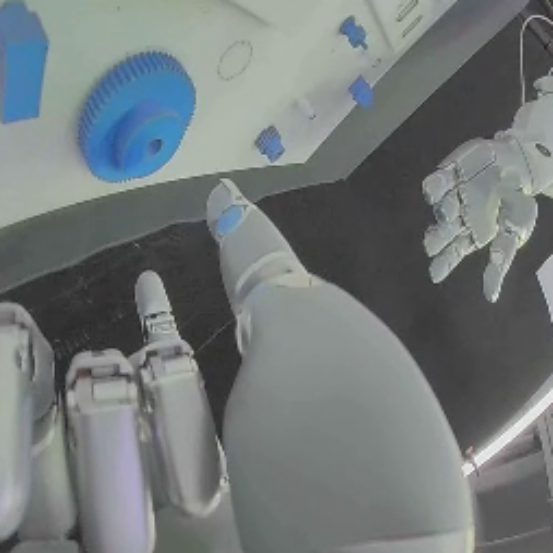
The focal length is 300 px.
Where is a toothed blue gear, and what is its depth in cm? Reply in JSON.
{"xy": [136, 118], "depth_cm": 10.5}
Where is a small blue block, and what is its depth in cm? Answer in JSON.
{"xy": [20, 42], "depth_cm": 4.6}
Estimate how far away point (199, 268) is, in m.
0.861
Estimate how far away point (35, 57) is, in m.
0.052
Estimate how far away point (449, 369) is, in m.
0.935
